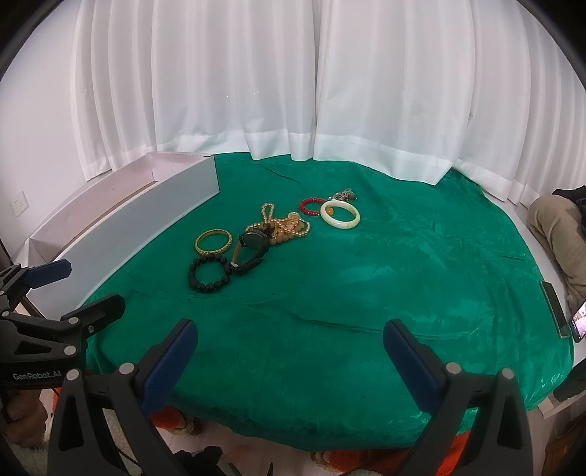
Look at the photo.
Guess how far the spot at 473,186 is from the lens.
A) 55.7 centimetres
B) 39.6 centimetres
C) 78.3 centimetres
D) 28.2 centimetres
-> A
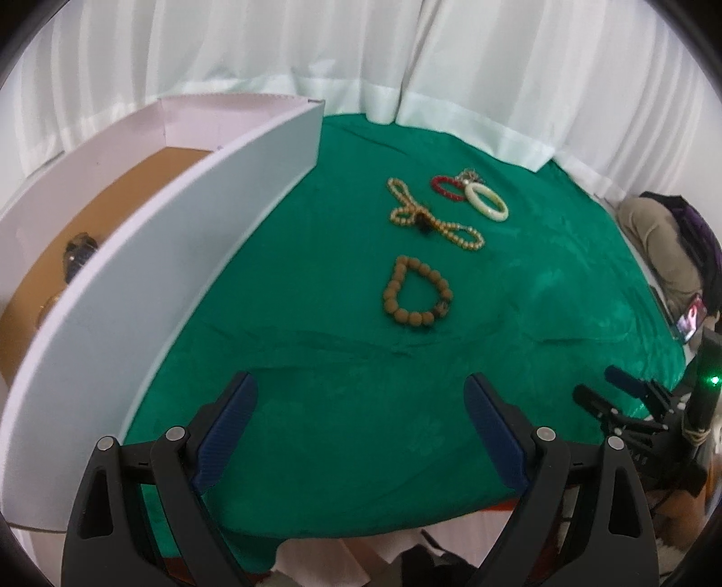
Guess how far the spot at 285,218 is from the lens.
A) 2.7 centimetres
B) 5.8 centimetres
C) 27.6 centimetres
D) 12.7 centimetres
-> C
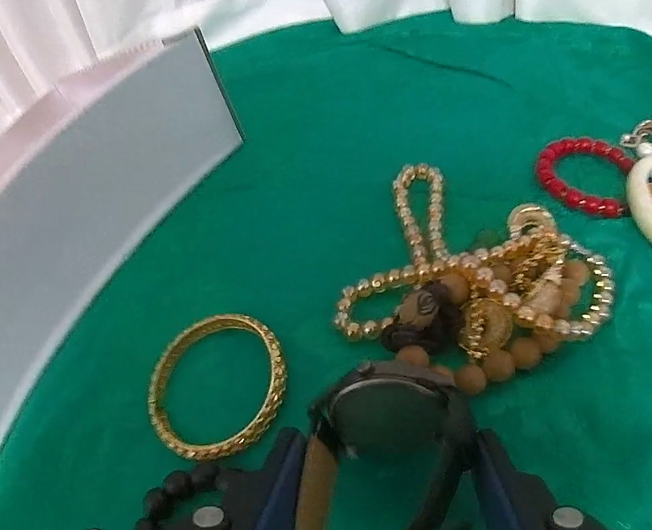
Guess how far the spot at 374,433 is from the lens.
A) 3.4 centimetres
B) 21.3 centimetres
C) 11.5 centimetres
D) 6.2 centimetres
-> C
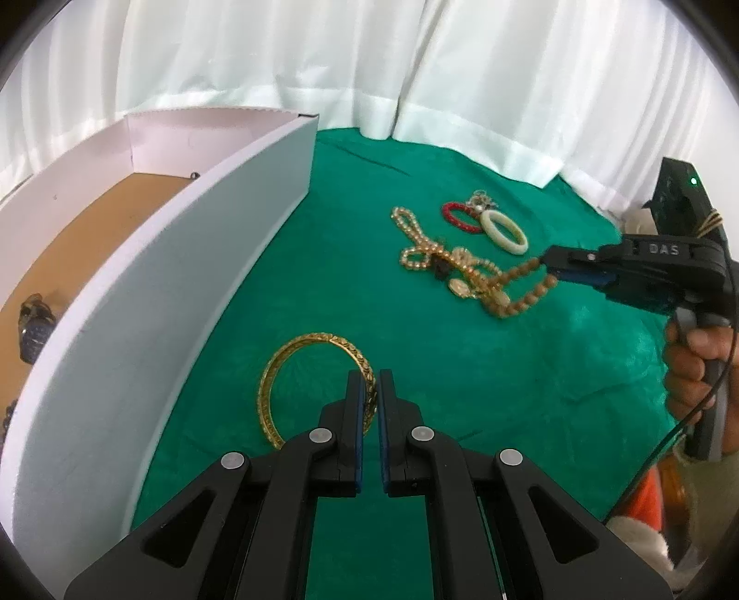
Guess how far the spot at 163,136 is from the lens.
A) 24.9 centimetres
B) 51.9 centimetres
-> A
